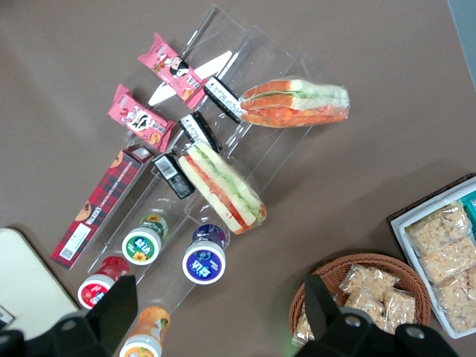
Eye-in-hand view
### how far in front of the tool tip is the triangular sandwich at (223, 187), along the approach
Reply in plain English.
Around 20.8 cm forward.

